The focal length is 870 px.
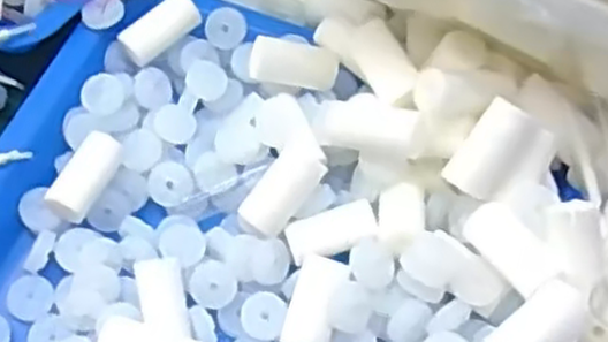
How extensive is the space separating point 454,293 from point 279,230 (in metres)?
0.08

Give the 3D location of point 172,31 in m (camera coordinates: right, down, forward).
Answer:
(-0.067, -0.070, 0.439)

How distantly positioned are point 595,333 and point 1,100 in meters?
0.30

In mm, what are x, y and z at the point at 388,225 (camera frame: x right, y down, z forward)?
(36, 24, 384)

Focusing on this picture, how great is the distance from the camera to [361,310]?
36.9 centimetres

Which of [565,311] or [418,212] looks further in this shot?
[418,212]

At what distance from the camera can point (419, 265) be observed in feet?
1.21

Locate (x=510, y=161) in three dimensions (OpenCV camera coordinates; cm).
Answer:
(8.4, -0.3, 37.8)

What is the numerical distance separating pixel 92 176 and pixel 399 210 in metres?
0.14

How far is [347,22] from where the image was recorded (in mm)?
424

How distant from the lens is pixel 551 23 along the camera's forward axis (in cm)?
36.1

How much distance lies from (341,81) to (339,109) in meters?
0.03

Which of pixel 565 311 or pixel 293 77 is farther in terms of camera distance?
pixel 293 77

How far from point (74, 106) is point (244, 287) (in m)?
0.12

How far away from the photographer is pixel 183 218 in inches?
15.87

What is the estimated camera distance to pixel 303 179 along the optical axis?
38.9 centimetres

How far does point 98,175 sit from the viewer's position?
0.39m

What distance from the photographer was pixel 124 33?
0.43 m

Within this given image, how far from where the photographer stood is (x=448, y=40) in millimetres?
396

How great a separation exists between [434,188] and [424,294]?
0.173 ft

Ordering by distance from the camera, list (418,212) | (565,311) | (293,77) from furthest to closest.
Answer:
1. (293,77)
2. (418,212)
3. (565,311)

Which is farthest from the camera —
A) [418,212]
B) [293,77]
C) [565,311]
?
[293,77]
